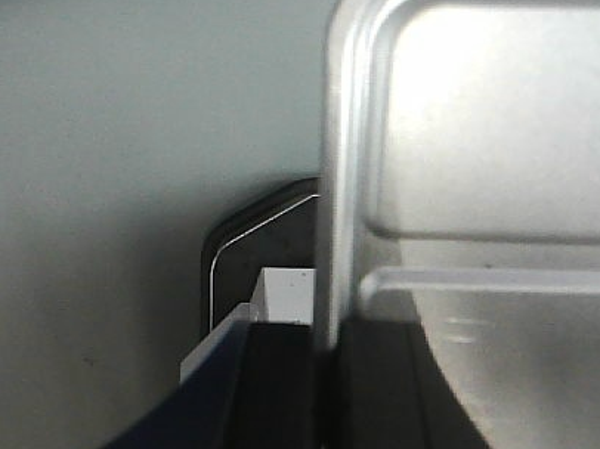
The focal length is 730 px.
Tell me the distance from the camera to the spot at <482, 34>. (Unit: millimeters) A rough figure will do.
Approximately 136 millimetres

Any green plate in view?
No

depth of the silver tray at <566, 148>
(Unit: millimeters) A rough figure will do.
Approximately 141 millimetres

